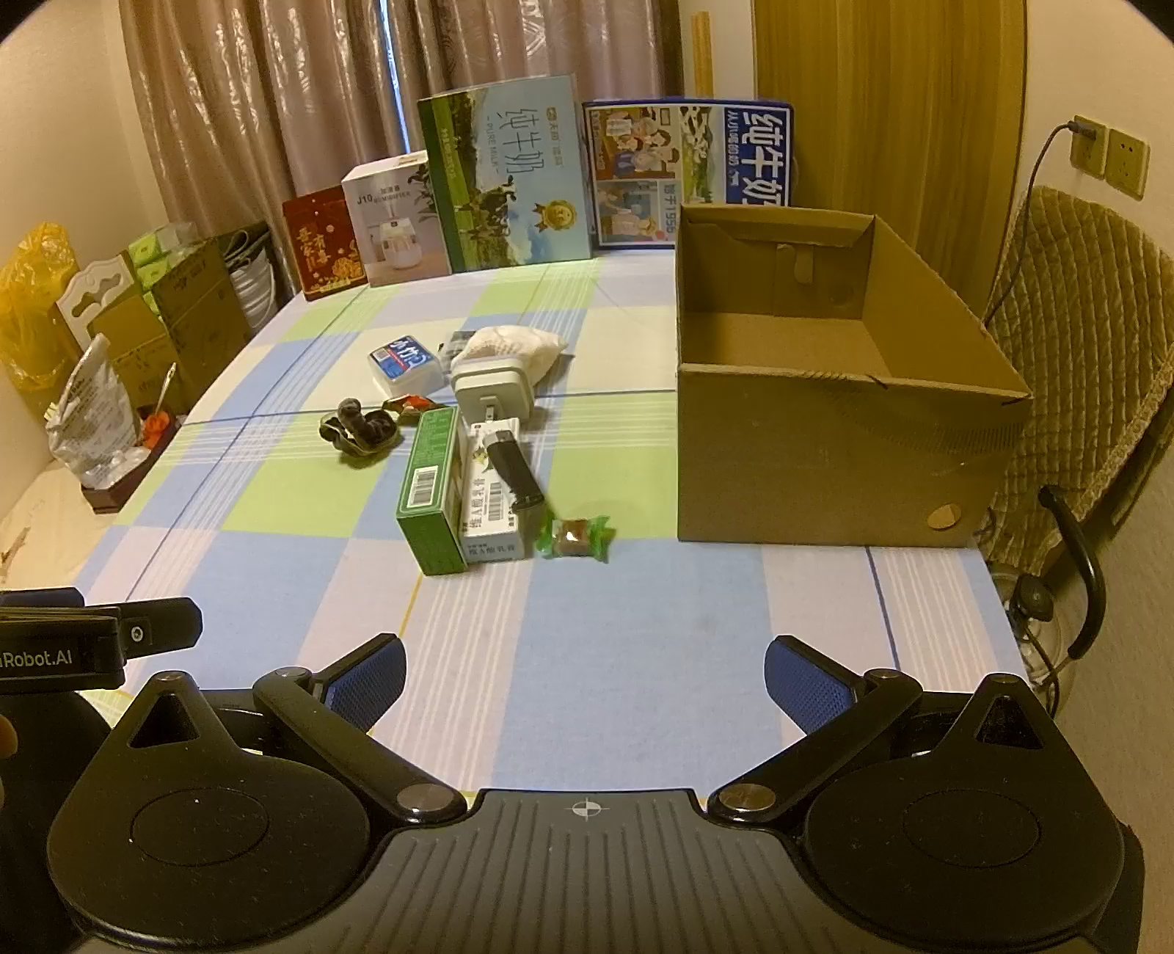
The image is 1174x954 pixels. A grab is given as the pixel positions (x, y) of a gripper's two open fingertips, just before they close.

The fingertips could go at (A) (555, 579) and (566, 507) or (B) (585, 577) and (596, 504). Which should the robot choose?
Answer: B

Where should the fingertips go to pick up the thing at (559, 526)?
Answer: [[577, 565], [580, 514]]

